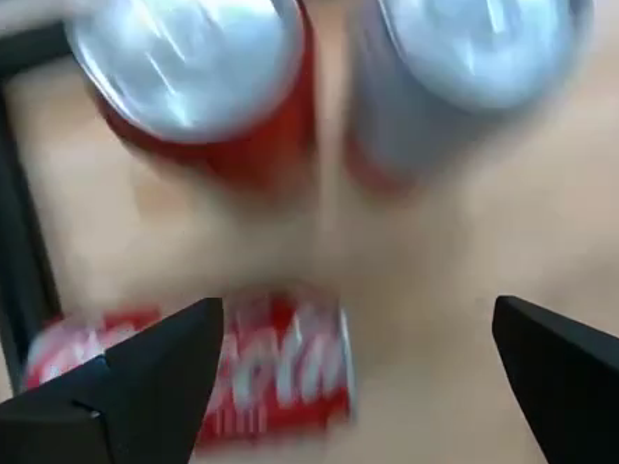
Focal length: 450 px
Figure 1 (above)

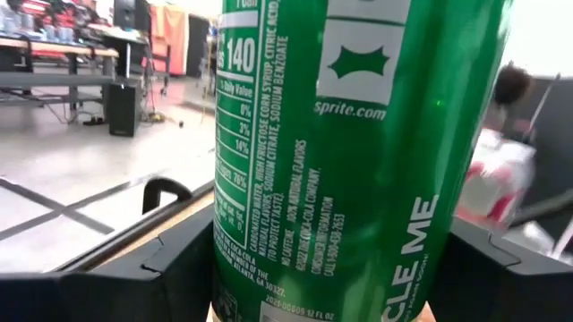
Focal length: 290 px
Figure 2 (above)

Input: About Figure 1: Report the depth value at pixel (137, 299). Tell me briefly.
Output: Around 0.221m.
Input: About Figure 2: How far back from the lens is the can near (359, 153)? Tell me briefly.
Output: About 0.056m from the camera.
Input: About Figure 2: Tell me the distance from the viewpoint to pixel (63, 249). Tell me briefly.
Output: Estimated at 1.494m.
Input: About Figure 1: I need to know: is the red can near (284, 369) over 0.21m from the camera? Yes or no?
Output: No.
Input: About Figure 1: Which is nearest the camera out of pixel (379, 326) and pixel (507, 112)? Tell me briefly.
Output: That would be pixel (507, 112).
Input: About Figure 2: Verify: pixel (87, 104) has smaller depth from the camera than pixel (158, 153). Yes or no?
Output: No.
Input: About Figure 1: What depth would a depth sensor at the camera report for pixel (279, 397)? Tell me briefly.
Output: Looks like 0.162m.
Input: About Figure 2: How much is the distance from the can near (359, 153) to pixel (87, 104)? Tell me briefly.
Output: About 4.318m, straight-line.
